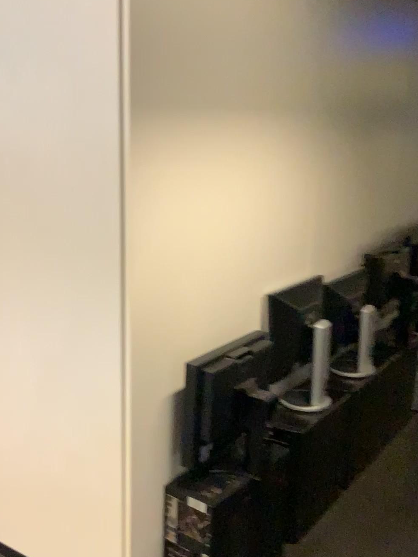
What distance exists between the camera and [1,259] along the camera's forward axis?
6.92ft

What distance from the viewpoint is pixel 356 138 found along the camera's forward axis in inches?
120

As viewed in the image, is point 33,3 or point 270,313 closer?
point 33,3

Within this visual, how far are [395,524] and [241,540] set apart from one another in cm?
76

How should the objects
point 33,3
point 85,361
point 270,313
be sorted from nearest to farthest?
point 33,3
point 85,361
point 270,313

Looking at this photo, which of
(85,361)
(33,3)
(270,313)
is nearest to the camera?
(33,3)

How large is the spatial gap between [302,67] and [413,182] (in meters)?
1.53

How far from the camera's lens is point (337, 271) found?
308cm

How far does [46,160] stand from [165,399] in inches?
30.9

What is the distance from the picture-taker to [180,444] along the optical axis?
2083 millimetres

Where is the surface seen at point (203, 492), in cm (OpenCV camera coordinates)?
(-2, 66, 210)

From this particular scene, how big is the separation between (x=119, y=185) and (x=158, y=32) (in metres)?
0.42

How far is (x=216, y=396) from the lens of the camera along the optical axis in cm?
205

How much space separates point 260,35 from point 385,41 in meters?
1.10

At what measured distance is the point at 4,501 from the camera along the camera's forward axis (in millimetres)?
2358

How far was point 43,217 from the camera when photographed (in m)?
1.97

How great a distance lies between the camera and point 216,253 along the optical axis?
221cm

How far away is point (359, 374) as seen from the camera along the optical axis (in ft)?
9.94

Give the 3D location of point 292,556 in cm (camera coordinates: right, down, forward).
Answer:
(31, 102, 249)

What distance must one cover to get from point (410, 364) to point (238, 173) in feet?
5.02

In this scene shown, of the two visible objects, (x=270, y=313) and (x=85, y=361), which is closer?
(x=85, y=361)

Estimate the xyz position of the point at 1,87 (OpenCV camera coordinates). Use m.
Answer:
(-0.60, -0.55, 1.96)
